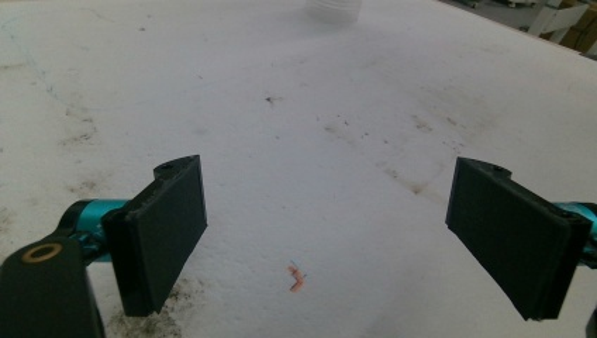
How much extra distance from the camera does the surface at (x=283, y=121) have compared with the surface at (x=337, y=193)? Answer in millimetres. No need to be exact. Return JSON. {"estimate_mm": 41}
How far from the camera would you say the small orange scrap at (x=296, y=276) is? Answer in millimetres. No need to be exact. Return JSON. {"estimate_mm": 129}
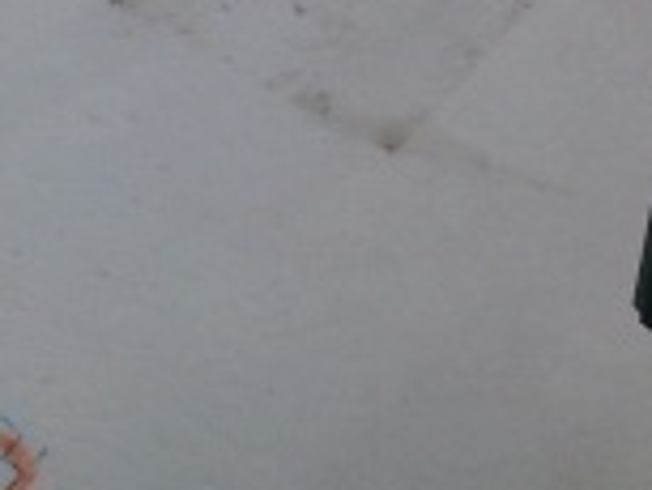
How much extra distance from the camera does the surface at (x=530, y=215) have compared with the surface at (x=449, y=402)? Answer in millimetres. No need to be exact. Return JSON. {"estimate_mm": 28}
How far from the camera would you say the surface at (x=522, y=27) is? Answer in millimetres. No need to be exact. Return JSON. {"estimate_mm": 215}
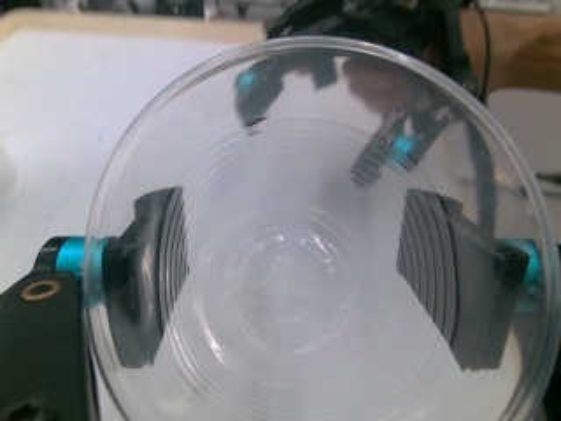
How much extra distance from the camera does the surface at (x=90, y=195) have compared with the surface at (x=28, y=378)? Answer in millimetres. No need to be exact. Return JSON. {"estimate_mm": 234}
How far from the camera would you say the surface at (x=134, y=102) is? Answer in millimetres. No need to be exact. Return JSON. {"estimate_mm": 376}
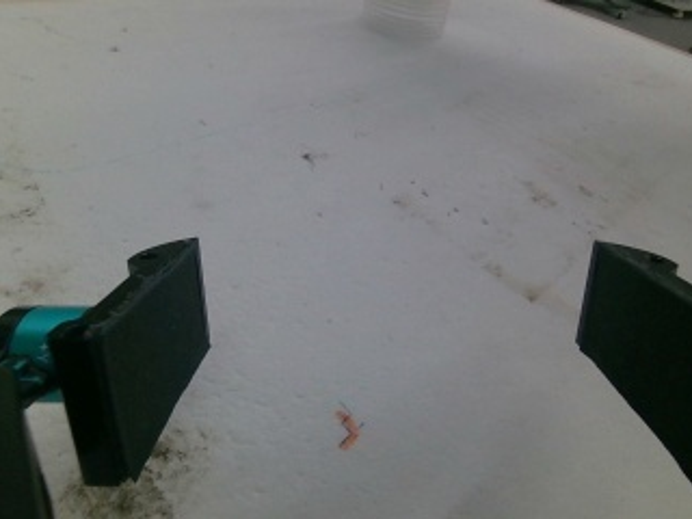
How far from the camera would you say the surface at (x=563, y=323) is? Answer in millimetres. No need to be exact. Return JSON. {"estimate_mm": 173}
